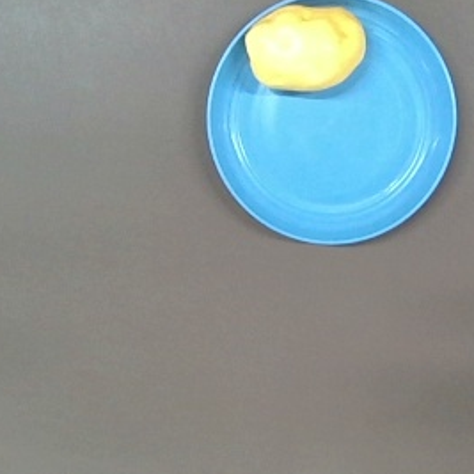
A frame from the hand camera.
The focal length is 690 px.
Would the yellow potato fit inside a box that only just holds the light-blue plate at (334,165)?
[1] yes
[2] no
[1] yes

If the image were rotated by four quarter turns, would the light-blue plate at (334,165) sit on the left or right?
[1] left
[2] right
[2] right

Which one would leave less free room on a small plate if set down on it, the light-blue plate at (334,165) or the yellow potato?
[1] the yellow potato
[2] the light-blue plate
[2] the light-blue plate

